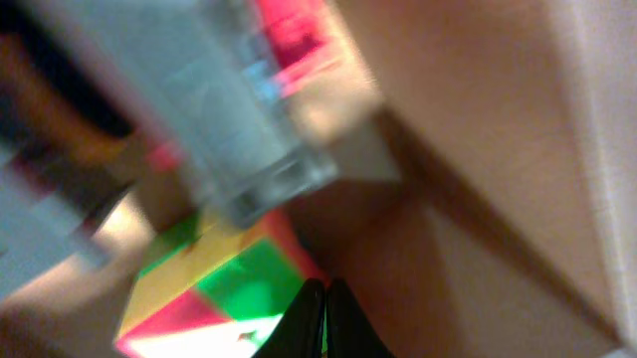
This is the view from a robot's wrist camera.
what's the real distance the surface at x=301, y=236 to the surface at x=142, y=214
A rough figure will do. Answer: That's roughly 6 centimetres.
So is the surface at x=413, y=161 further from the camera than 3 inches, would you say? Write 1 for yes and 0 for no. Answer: 1
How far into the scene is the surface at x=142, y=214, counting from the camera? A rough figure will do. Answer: The camera is 12 centimetres from the surface at x=142, y=214.
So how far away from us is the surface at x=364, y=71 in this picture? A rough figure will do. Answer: The depth is 12 centimetres.
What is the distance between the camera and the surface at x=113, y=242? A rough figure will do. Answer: Estimated at 13 centimetres.
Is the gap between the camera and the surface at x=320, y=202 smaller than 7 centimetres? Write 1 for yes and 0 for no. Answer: 0
